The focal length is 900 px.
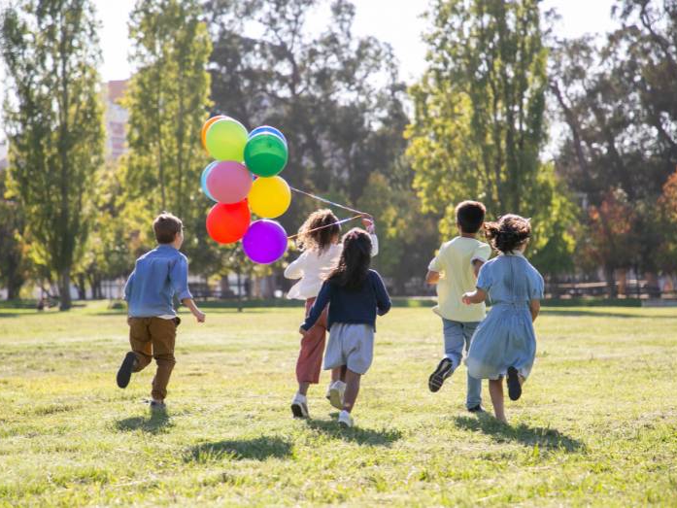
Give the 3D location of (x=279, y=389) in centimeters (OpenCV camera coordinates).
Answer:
(-61, 139, 924)

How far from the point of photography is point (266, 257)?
8528mm

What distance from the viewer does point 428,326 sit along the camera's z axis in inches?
880

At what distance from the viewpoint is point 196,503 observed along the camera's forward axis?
425 centimetres

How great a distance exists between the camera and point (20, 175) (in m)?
41.4

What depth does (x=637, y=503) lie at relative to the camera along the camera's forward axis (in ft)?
13.9

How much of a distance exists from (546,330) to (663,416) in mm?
13469

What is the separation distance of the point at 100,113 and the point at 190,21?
19.6 feet

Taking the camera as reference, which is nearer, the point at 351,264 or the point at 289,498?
the point at 289,498

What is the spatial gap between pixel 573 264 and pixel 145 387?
1780 inches

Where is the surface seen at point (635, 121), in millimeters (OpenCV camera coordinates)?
(16556, -7360, 50459)

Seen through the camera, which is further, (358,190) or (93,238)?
(358,190)

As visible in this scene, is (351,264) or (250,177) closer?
(351,264)

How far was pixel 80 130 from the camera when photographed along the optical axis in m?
41.3

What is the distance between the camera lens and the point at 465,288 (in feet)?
25.3

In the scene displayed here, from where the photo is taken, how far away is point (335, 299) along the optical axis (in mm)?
7048

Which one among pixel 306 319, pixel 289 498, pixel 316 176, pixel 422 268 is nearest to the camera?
pixel 289 498

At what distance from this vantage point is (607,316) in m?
28.7

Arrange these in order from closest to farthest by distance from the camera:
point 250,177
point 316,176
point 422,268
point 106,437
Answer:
point 106,437, point 250,177, point 316,176, point 422,268

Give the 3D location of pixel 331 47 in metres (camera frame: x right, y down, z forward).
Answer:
(-0.40, -12.26, 53.35)

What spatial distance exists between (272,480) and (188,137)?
38.1 meters

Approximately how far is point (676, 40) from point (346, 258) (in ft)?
144

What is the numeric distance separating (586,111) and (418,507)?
49.7 meters
